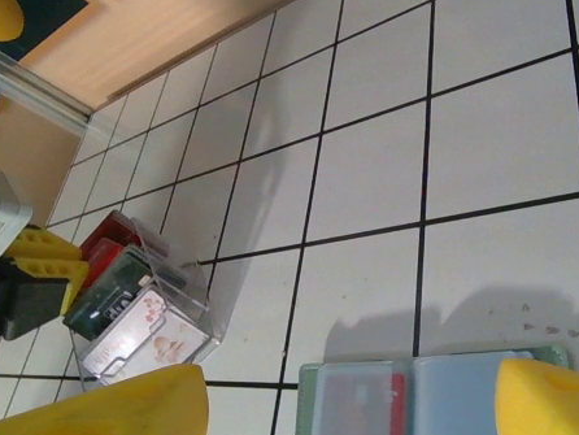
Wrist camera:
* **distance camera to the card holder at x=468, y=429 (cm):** 24.0
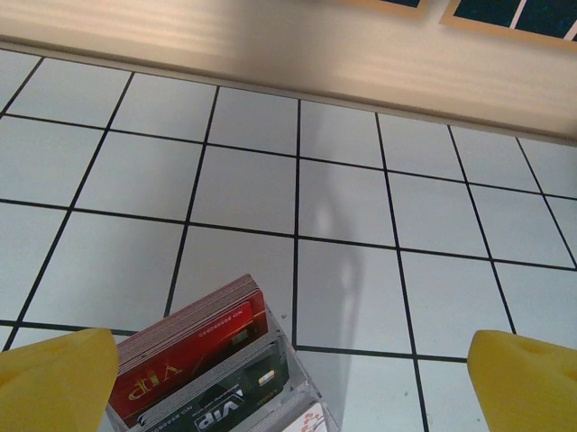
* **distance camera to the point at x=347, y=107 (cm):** 44.8
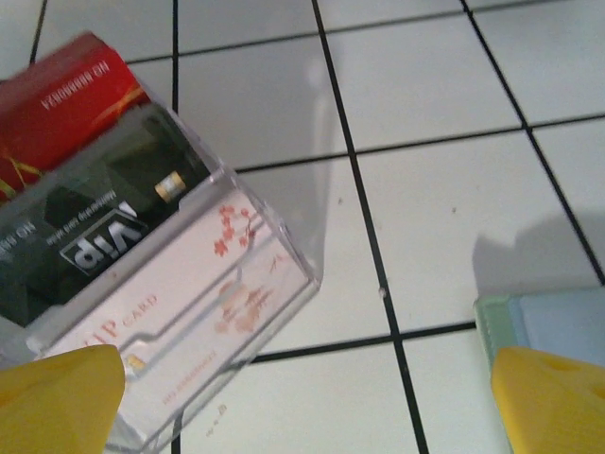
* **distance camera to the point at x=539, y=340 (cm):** 16.0
